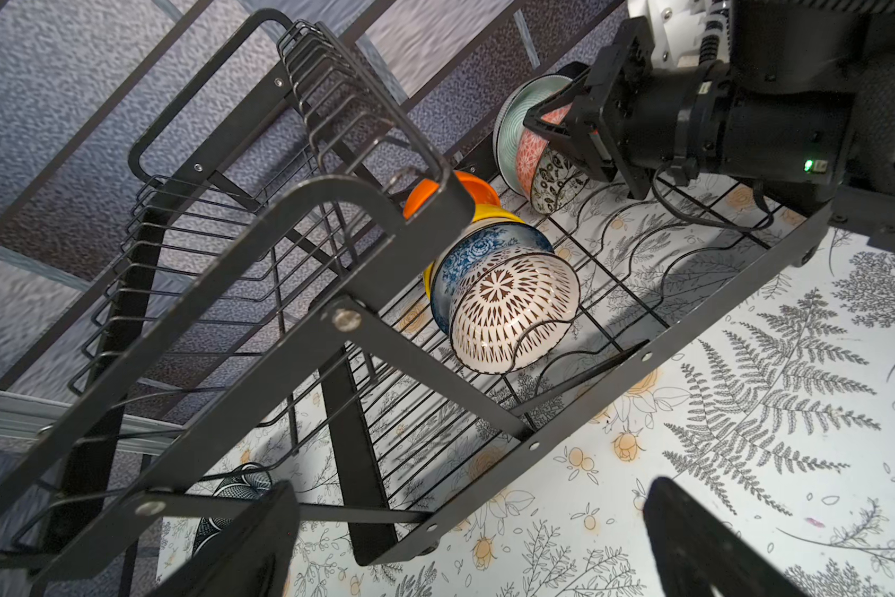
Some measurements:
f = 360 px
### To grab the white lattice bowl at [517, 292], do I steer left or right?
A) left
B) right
B)

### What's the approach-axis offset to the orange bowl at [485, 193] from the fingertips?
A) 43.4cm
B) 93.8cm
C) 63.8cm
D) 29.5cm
D)

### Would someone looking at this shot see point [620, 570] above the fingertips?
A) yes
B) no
B)

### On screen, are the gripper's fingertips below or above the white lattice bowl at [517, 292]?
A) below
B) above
A)

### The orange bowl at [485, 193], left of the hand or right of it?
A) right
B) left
A)

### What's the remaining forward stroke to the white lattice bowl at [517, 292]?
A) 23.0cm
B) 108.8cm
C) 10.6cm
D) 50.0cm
A)

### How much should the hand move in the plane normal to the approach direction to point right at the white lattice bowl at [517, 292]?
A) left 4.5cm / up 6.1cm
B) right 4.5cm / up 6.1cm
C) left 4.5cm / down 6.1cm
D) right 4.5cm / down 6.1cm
D)

